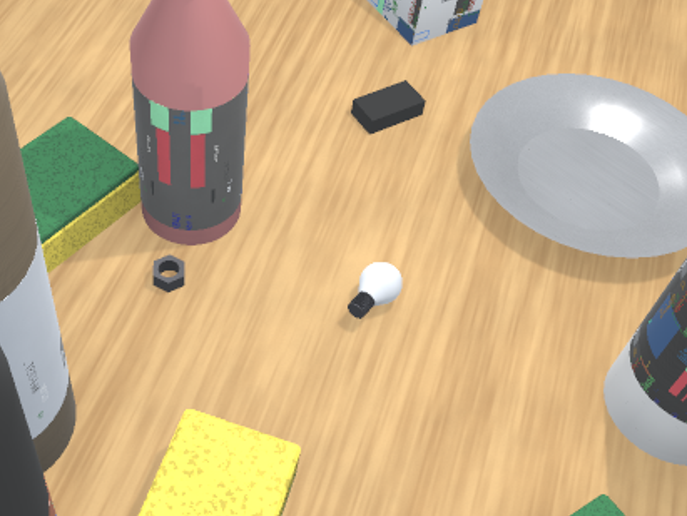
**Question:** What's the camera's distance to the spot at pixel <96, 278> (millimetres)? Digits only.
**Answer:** 558

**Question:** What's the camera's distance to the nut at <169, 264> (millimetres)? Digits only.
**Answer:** 564

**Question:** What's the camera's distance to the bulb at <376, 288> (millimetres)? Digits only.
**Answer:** 554

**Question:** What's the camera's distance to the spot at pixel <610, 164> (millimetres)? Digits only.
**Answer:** 668

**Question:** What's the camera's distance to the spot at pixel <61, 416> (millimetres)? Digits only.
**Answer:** 462

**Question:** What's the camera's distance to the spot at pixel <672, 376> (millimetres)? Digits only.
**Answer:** 488

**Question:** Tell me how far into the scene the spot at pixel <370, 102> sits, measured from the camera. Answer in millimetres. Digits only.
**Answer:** 665

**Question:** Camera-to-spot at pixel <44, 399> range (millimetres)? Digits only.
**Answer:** 433

